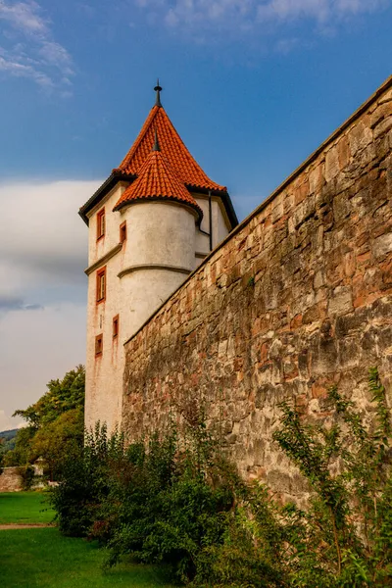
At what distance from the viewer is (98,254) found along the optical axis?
22844 mm

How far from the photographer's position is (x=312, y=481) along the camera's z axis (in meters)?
4.35

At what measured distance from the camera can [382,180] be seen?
4645 millimetres

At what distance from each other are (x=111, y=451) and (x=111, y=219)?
459 inches

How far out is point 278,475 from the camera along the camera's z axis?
19.4 feet

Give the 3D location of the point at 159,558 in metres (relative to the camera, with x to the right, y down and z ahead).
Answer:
(-0.40, 2.90, 6.90)

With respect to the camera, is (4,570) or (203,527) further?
(4,570)

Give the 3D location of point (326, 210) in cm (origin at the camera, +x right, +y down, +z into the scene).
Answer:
(114, -73, 547)

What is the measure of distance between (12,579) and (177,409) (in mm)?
3121

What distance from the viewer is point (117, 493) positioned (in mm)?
8227

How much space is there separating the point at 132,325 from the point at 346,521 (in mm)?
14925

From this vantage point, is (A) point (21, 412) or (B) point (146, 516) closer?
(B) point (146, 516)

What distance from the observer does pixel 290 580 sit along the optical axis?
4.38 meters

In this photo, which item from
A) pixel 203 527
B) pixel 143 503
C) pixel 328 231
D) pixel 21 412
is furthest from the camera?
pixel 21 412

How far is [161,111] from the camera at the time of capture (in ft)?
85.8

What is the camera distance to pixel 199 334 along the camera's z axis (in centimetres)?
912

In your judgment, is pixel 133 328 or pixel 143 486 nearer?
pixel 143 486

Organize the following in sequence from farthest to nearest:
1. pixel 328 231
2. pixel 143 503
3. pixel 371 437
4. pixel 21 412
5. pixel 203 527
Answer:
1. pixel 21 412
2. pixel 143 503
3. pixel 203 527
4. pixel 328 231
5. pixel 371 437

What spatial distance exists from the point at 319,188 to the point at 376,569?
10.5 ft

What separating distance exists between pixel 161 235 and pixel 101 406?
5.88 metres

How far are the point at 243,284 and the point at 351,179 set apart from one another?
2.58m

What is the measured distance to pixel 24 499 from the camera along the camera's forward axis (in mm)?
28125

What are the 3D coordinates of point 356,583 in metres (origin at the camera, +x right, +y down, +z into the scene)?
(0.95, 1.72, 3.73)
